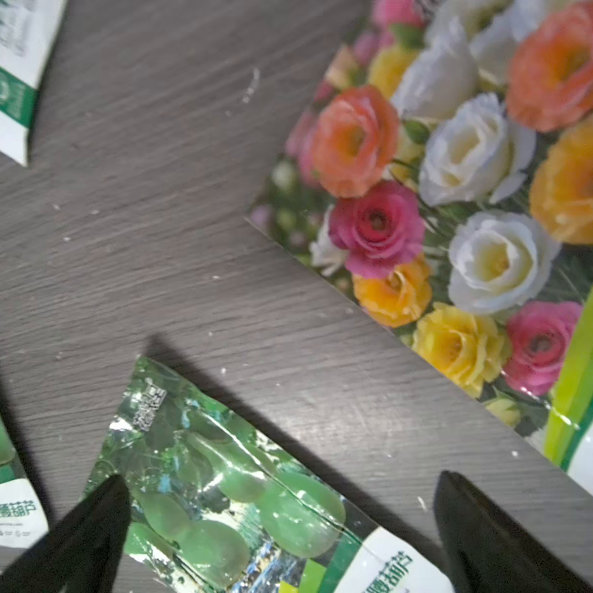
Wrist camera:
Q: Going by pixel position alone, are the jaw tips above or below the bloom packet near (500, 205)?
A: below
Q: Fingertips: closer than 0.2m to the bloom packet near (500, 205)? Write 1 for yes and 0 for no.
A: 1
